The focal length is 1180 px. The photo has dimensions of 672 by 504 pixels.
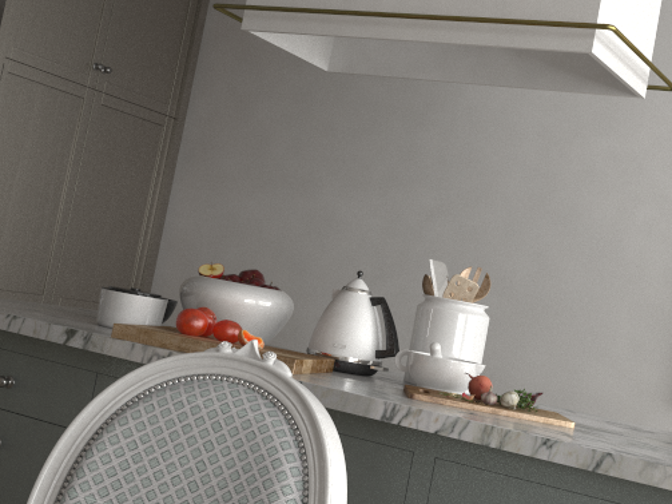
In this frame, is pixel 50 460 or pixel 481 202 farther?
pixel 481 202

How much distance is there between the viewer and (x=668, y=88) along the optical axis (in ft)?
9.14

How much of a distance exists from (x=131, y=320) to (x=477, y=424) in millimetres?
1018

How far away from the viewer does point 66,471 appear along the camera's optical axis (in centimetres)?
125

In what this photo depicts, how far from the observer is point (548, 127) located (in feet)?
13.6

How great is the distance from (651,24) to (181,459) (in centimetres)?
192

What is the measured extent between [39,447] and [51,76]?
201 cm

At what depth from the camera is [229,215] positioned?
4.79 metres

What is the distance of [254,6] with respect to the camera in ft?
9.17

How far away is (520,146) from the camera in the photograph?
13.7 feet

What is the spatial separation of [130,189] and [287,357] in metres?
2.55

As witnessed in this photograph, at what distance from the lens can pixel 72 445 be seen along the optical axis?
1258 mm

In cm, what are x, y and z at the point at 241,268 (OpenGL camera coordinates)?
(-37, -6, -473)

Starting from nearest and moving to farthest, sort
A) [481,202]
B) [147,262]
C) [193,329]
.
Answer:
[193,329], [481,202], [147,262]

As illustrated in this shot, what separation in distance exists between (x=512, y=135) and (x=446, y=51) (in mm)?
1236

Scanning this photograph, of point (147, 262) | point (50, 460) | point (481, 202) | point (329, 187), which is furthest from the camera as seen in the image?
point (147, 262)

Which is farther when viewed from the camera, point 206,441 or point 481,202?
point 481,202

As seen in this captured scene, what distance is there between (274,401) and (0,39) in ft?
10.5

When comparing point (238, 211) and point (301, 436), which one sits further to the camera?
point (238, 211)

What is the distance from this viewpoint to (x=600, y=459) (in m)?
1.94

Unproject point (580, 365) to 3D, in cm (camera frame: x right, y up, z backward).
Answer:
(83, -38, -398)

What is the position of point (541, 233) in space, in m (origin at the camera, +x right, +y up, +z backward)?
(0.72, 0.07, -4.11)

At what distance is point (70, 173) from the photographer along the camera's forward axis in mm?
4484
